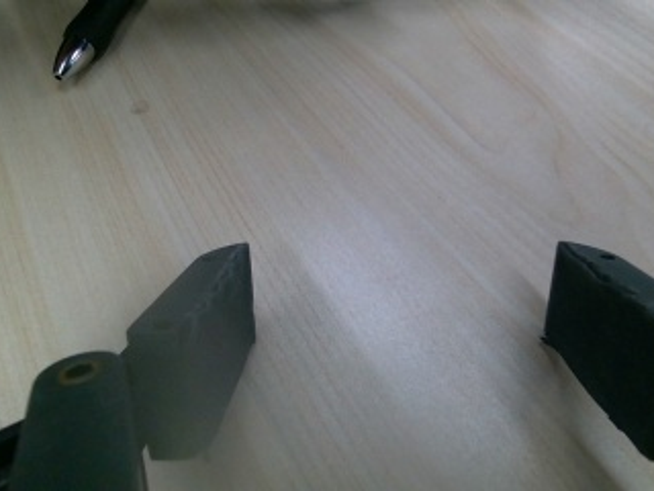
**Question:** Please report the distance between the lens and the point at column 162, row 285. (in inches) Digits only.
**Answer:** 4.6

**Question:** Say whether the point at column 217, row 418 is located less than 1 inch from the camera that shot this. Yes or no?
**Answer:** no

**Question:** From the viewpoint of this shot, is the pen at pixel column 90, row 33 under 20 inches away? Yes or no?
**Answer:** yes

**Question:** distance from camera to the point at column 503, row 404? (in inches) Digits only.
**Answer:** 3.7

